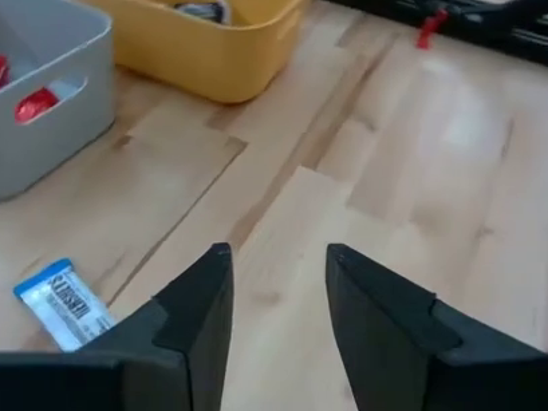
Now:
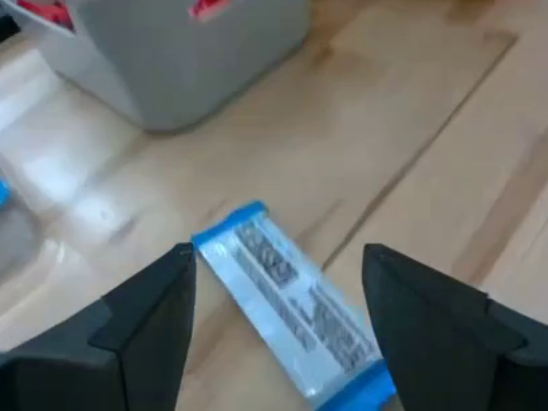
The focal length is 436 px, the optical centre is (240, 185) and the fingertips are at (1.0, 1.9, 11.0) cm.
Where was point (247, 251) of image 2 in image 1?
[55, 295]
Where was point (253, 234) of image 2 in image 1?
[61, 284]
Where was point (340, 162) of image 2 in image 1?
[126, 228]
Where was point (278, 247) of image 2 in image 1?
[77, 292]
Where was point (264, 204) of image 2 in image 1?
[71, 260]
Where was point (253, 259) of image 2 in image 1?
[60, 300]
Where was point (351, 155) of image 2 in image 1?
[134, 223]
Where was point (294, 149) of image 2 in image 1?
[95, 217]
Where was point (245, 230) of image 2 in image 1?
[55, 281]
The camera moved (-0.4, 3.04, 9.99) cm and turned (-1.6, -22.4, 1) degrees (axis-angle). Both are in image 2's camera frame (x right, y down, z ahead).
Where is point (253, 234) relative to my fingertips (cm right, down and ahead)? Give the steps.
Same point in image 1: (61, 284)
Lens distortion: small
With the camera's turn undone = (61, 284) rotated by (1.6, 22.4, -1) degrees = (243, 266)
Disparity in y = 266 - 234 = 32 px
Pixels from centre = 266 - 185 = 81 px
Depth = (focal length * move down - pixels from centre * move ahead) / disparity = (436 * 3.04 - 81 * 9.99) / 32 = (1325.44 - 809.19) / 32 = 516.25 / 32 = 16.1 cm
Right of the camera = (x - centre x) * depth / focal length = (253 - 240) * 16.1 / 436 = 0.5 cm
Down from the camera = (y - centre y) * depth / focal length = (234 - 185) * 16.1 / 436 = 1.8 cm
Offset = (right, down, depth) - fingertips = (0.5, 1.8, 16.1) - (1.0, 1.9, 11.0) = (-0.5, -0.1, 5.1) cm
Is that point where the fingertips would close? no
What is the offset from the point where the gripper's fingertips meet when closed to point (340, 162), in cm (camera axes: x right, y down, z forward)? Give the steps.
Same point in image 1: (126, 228)
Lens distortion: small
With the camera's turn undone = (126, 228) rotated by (1.6, 22.4, -1) degrees = (300, 215)
Disparity in y = 215 - 162 = 53 px
Pixels from centre = 215 - 185 = 30 px
Depth = (focal length * move down - pixels from centre * move ahead) / disparity = (436 * 3.04 - 30 * 9.99) / 53 = (1325.44 - 299.7) / 53 = 1025.74 / 53 = 19.4 cm
Right of the camera = (x - centre x) * depth / focal length = (340 - 240) * 19.4 / 436 = 4.4 cm
Down from the camera = (y - centre y) * depth / focal length = (162 - 185) * 19.4 / 436 = -1.0 cm
Offset = (right, down, depth) - fingertips = (4.4, -1.0, 19.4) - (1.0, 1.9, 11.0) = (3.4, -2.9, 8.4) cm
Is that point where the fingertips would close? no
